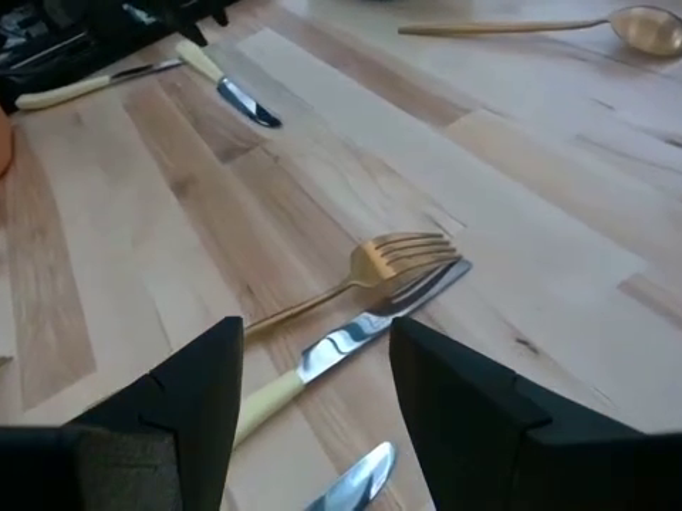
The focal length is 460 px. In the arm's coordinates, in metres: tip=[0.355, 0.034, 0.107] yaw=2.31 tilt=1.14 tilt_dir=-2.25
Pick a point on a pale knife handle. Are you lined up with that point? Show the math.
Pale knife handle: pixel (272, 398)
Spot straight below the gripper: (388, 480)
Offset right in the image ≈ -0.049 m
Offset up in the image ≈ 0.040 m
Image right, in the arm's axes = (cos(yaw), sin(yaw)) = (cos(2.31), sin(2.31)) = (-0.674, 0.739)
Image up, in the arm's axes = (-sin(yaw), cos(yaw)) = (-0.739, -0.674)
Move = offset right * image right + offset up * image up = -0.049 * (-0.674, 0.739) + 0.040 * (-0.739, -0.674) = (0.003, -0.063) m
New position = tip + move = (0.355, 0.034) + (0.003, -0.063) = (0.358, -0.029) m
Length of the move = sqrt(0.003^2 + (-0.063)^2) = 0.063 m
Lined up (within 0.02 m)? 0.063 >= 0.02, so no
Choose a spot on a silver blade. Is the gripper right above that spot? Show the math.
Silver blade: pixel (347, 339)
Spot straight below the gripper: (388, 480)
Offset right in the image ≈ -0.009 m
Offset up in the image ≈ 0.065 m
Image right, in the arm's axes = (cos(yaw), sin(yaw)) = (cos(2.31), sin(2.31)) = (-0.674, 0.739)
Image up, in the arm's axes = (-sin(yaw), cos(yaw)) = (-0.739, -0.674)
Move = offset right * image right + offset up * image up = -0.009 * (-0.674, 0.739) + 0.065 * (-0.739, -0.674) = (-0.042, -0.050) m
New position = tip + move = (0.355, 0.034) + (-0.042, -0.050) = (0.313, -0.016) m
Length of the move = sqrt((-0.042)^2 + (-0.050)^2) = 0.065 m
Lined up (within 0.02 m)? 0.065 >= 0.02, so no
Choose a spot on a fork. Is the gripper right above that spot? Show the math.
Fork: pixel (404, 254)
Spot straight below the gripper: (388, 480)
Offset right in the image ≈ 0.026 m
Offset up in the image ≈ 0.102 m
Image right, in the arm's axes = (cos(yaw), sin(yaw)) = (cos(2.31), sin(2.31)) = (-0.674, 0.739)
Image up, in the arm's axes = (-sin(yaw), cos(yaw)) = (-0.739, -0.674)
Move = offset right * image right + offset up * image up = 0.026 * (-0.674, 0.739) + 0.102 * (-0.739, -0.674) = (-0.093, -0.050) m
New position = tip + move = (0.355, 0.034) + (-0.093, -0.050) = (0.262, -0.016) m
Length of the move = sqrt((-0.093)^2 + (-0.050)^2) = 0.106 m
Lined up (within 0.02 m)? 0.106 >= 0.02, so no
